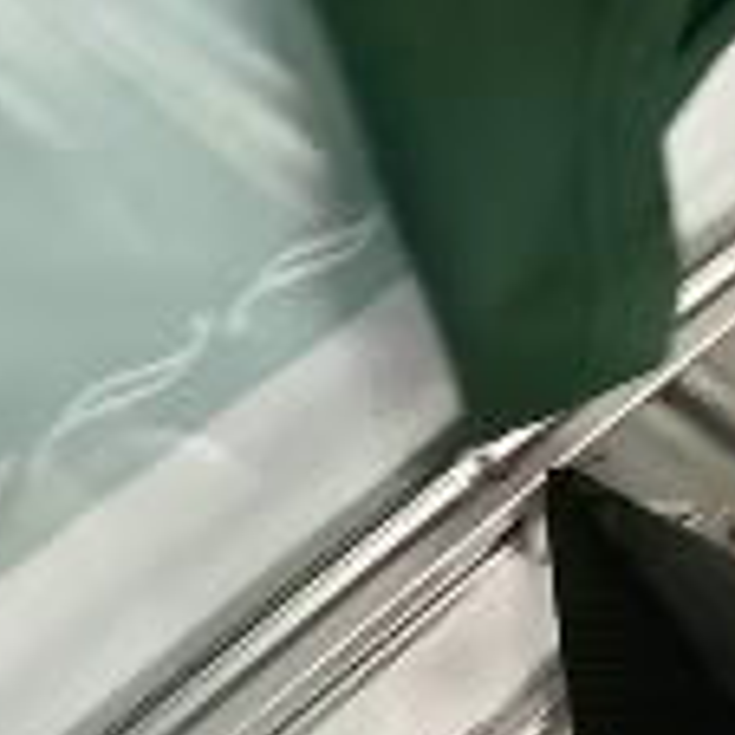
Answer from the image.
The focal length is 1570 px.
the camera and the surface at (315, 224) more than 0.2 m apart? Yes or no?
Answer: Yes.
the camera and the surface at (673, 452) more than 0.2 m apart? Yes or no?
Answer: Yes.
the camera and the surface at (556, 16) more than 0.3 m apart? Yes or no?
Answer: No.
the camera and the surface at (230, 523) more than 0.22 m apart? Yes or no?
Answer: Yes.
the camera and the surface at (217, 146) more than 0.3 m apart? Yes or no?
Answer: No.
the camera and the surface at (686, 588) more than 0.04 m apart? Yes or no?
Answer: Yes.
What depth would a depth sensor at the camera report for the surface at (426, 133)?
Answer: Around 0.244 m.
